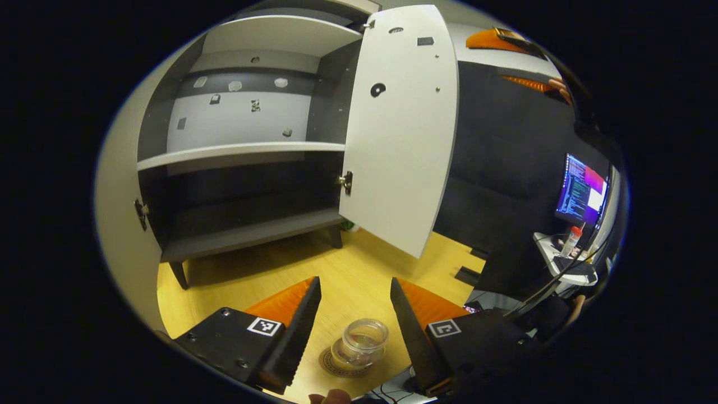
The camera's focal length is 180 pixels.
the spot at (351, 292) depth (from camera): 34 cm.
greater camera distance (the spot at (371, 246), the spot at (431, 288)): The spot at (371, 246).
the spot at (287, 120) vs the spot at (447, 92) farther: The spot at (287, 120).
